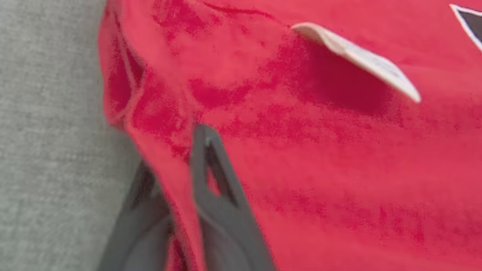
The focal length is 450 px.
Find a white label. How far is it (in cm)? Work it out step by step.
Position in the image: (333, 42)
Endpoints: (303, 23), (417, 89)
Apparent size = √((417 − 303)² + (89 − 23)²) = 132 px
Real size ≈ 3.6 cm
Distance from the camera = focal length × real size ÷ apparent size = 450 × 3.6 ÷ 132 = 12.3 cm
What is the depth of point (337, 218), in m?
0.105
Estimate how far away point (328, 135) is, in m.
0.118
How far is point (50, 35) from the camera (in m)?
0.126
